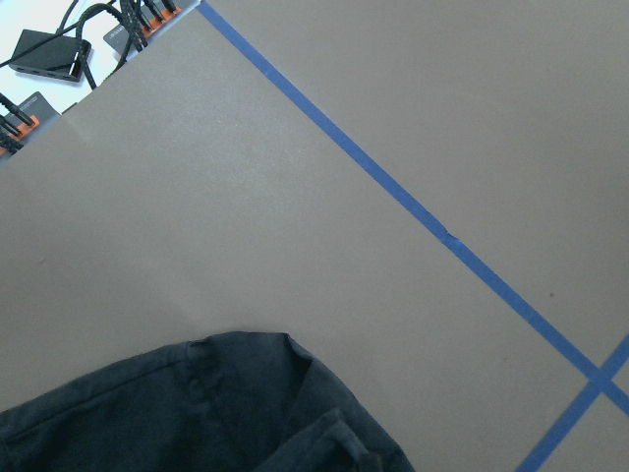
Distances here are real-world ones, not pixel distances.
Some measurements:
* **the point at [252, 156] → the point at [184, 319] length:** 125 millimetres
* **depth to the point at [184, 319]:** 305 millimetres
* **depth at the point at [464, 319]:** 305 millimetres
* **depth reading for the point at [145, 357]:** 295 millimetres
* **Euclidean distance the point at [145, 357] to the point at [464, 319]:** 211 millimetres
